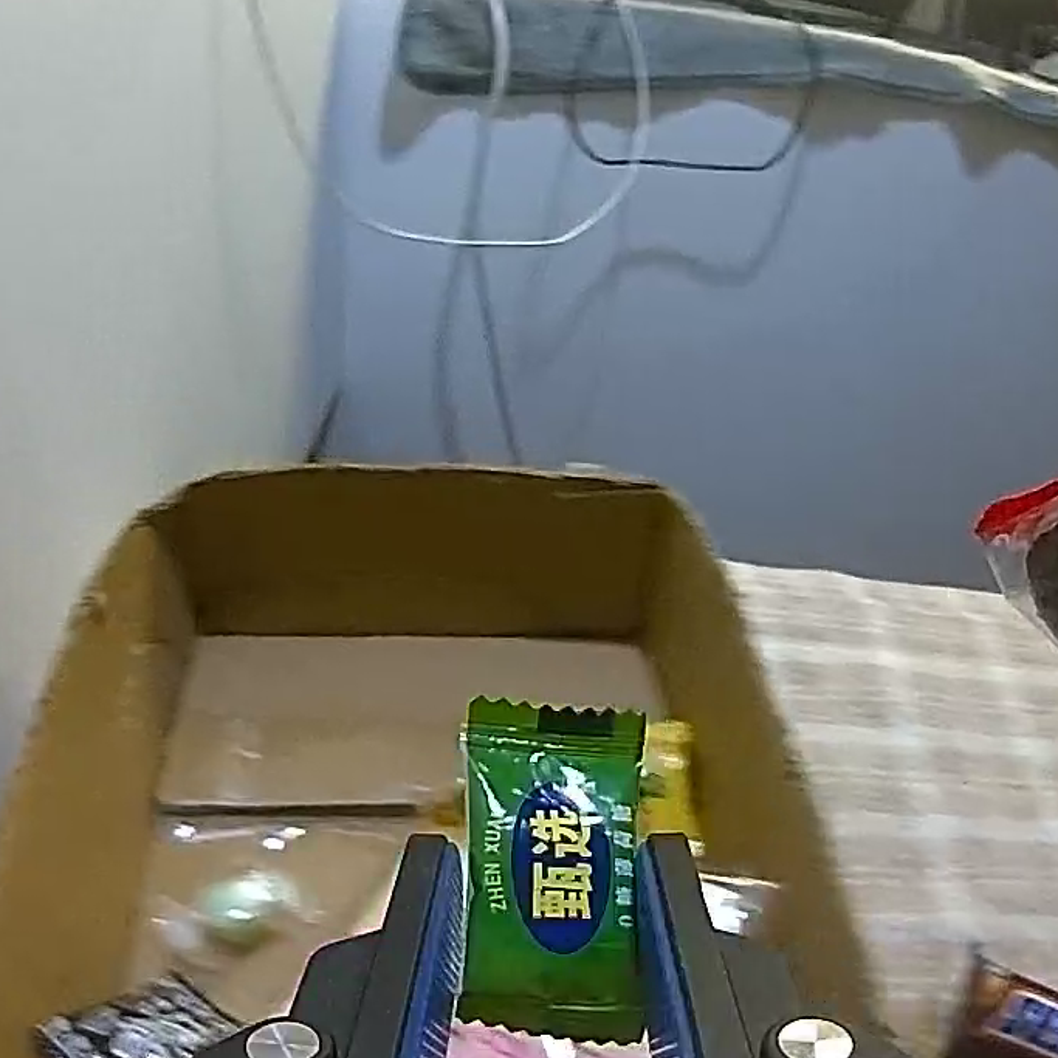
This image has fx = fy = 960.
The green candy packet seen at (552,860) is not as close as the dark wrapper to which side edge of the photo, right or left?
Left

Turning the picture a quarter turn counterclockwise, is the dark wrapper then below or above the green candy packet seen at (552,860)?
Below

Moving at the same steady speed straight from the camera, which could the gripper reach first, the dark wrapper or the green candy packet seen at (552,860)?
The green candy packet

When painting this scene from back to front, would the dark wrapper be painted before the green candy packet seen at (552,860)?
Yes

